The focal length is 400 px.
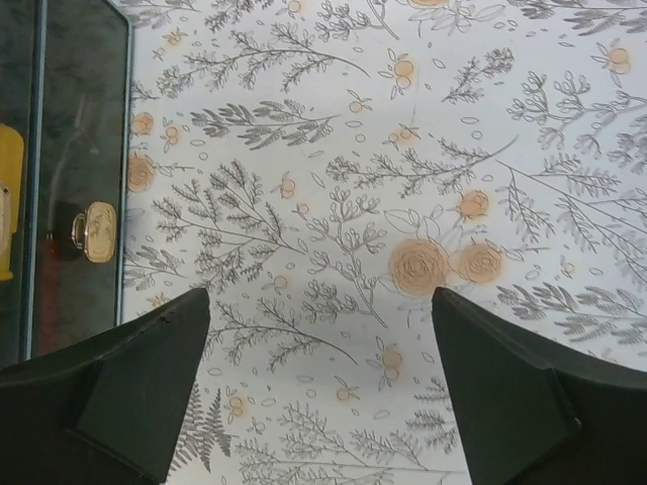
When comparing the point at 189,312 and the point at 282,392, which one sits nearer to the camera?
the point at 189,312

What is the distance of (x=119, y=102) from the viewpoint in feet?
0.995

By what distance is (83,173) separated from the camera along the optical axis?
266mm

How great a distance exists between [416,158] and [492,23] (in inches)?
4.16

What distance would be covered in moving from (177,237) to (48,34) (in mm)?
144

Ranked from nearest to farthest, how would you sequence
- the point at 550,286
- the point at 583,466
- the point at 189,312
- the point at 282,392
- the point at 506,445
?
1. the point at 583,466
2. the point at 506,445
3. the point at 189,312
4. the point at 550,286
5. the point at 282,392

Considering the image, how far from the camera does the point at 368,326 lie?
27.5cm

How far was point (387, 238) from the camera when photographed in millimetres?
275

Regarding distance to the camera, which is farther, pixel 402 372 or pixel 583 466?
pixel 402 372

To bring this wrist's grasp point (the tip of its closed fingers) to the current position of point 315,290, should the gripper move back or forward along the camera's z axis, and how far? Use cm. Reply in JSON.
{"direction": "forward", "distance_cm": 13.2}

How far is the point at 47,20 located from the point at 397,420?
12.92 inches

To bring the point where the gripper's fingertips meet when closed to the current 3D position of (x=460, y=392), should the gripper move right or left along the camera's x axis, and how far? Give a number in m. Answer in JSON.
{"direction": "right", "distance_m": 0.042}

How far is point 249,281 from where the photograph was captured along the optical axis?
288mm

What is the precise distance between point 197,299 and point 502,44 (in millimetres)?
263

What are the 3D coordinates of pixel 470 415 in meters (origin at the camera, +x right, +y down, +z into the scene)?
(0.041, 0.047, 0.110)

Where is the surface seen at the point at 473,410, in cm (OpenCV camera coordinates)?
(4.1, 4.5, 10.8)

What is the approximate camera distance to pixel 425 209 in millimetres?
272

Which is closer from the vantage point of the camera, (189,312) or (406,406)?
(189,312)

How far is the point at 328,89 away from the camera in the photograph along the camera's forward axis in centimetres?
28.4

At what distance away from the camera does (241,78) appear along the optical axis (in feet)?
0.963

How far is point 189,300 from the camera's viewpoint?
12.7 centimetres

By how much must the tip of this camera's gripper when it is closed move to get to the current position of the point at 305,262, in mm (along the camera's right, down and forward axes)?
(-11, -8, 133)

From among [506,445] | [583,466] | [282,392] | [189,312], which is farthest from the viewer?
[282,392]

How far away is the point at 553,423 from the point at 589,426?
0.034ft

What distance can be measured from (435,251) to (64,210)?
0.241 metres

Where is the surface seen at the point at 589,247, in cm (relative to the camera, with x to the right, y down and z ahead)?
(17.4, 0.0, 25.7)

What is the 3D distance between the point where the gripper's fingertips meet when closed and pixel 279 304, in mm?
140
